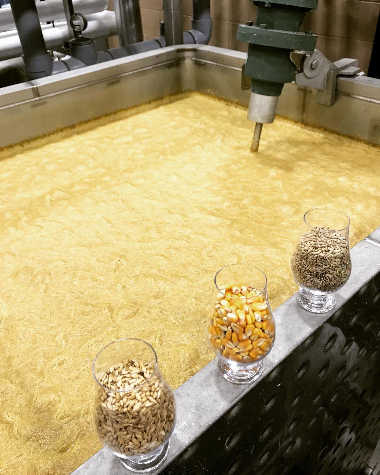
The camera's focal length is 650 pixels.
What's the glass filled with barley grain near [132, 404]'s width? I need it in cm. No need to be exact. Just the number.
7
What's your best estimate of how long the glass filled with corn kernel near [240, 322] is? I need it in cm. No need to be exact. Just the number.
11
Need depth of the glass filled with corn kernel near [240, 322] from the camera. I need it in cm. No need to be exact. Just the number.
57
